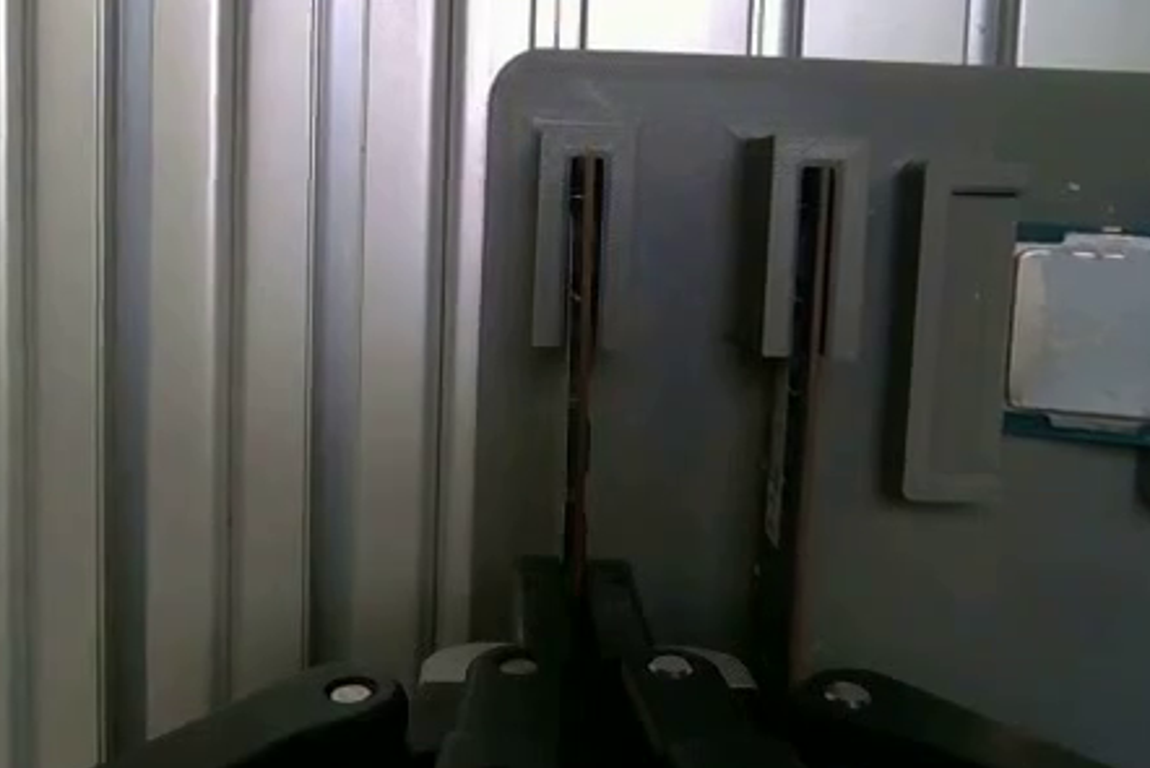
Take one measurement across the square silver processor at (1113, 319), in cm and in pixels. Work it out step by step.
Actual size ≈ 3.2 cm
Edges: (1106, 424), (1119, 235)
Apparent size = √((1119 − 1106)² + (424 − 235)²) = 189 px
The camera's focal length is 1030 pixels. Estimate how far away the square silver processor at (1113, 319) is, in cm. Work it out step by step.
Depth = focal length × actual size / apparent size = 1030 × 3.2 / 189 = 17.4 cm
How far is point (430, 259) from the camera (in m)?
0.189
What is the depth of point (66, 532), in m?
0.195
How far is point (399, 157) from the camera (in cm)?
18.8
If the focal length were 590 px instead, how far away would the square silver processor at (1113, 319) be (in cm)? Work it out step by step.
Depth = focal length × actual size / apparent size = 590 × 3.2 / 189 = 10.0 cm
